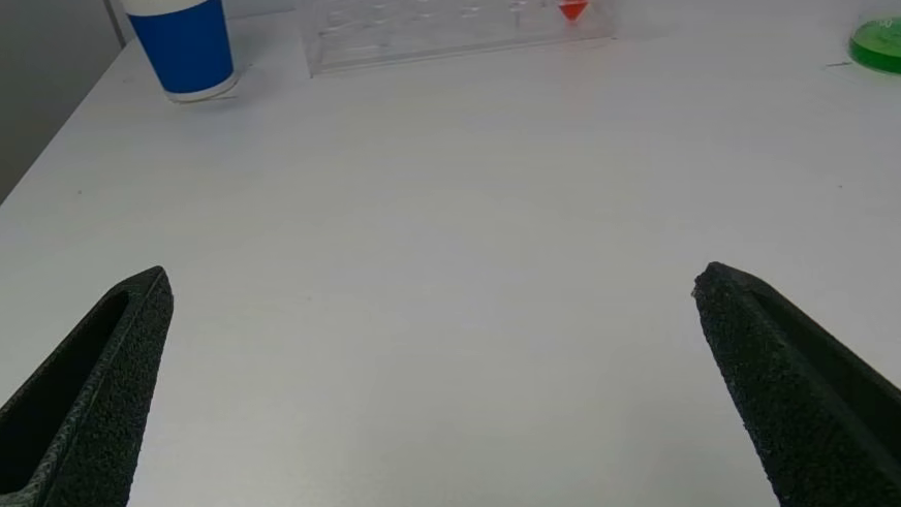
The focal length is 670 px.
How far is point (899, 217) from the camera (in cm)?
31.9
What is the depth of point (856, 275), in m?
0.295
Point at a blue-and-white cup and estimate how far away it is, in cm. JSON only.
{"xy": [180, 26], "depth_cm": 49.4}
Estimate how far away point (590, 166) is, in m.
0.388
